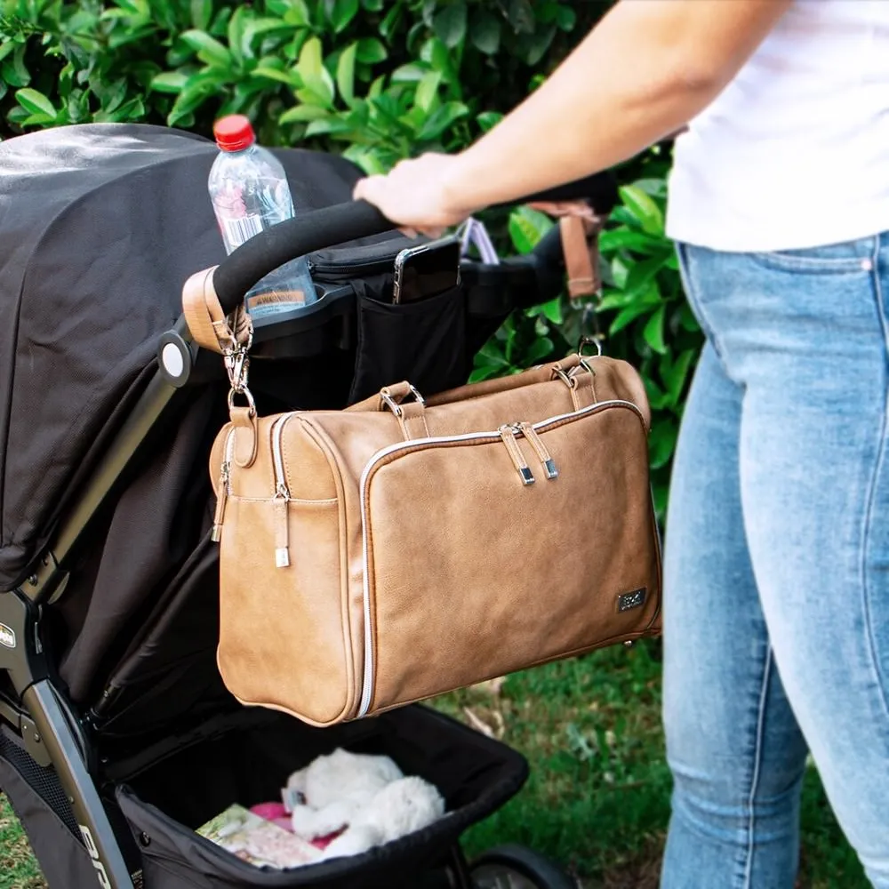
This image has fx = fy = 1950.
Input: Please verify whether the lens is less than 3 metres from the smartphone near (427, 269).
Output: Yes.
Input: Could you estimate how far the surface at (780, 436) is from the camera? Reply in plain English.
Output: The surface at (780, 436) lies at roughly 1.58 metres from the camera.
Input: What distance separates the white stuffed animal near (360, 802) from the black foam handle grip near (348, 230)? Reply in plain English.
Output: The direct distance between the white stuffed animal near (360, 802) and the black foam handle grip near (348, 230) works out to 0.83 metres.
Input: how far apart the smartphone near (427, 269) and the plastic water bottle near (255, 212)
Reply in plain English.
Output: The smartphone near (427, 269) and the plastic water bottle near (255, 212) are 0.21 metres apart.
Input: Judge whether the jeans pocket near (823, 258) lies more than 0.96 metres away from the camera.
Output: Yes.
